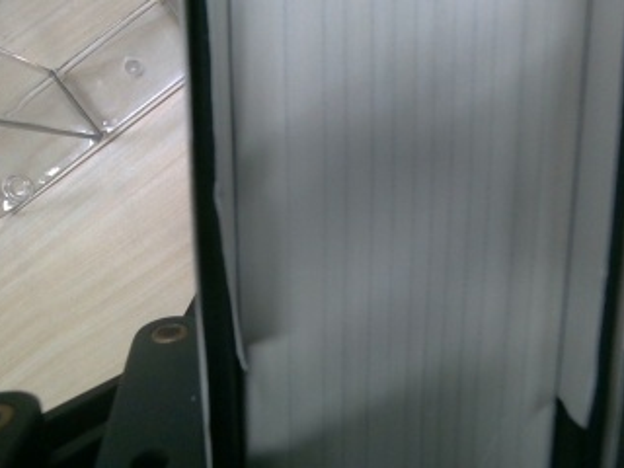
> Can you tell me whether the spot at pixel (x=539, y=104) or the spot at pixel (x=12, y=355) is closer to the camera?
the spot at pixel (x=539, y=104)
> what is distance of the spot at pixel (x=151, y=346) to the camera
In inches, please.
2.9 inches
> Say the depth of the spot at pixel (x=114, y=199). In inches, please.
10.2 inches
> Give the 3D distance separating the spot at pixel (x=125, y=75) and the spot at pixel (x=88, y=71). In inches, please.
0.8 inches
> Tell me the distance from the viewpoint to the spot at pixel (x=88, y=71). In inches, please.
9.6 inches
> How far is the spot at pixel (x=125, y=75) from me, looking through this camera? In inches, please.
9.7 inches
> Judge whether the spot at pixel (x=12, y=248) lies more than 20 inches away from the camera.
no
